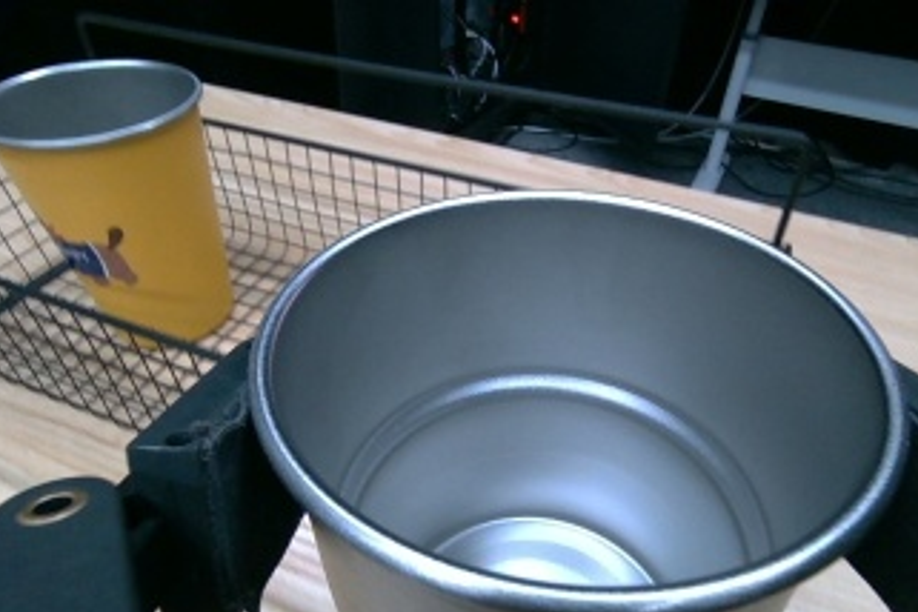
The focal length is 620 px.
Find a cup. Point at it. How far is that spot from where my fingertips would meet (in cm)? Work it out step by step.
Where the fingertips would meet: at (545, 390), depth ≈ 11.2 cm
Cup: at (150, 273), depth ≈ 26.9 cm
Forward = object depth − fingertip depth = 26.9 − 11.2 = 15.7 cm
Right of the fingertips ≈ -15.9 cm
Down from the fingertips ≈ -4.0 cm
Distance = √(forward² + right² + down²) = √(15.7² + (-15.9)² + (-4.0)²) = 22.7 cm
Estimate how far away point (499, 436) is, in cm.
12.3
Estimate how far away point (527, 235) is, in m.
0.103
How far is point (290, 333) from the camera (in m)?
0.080
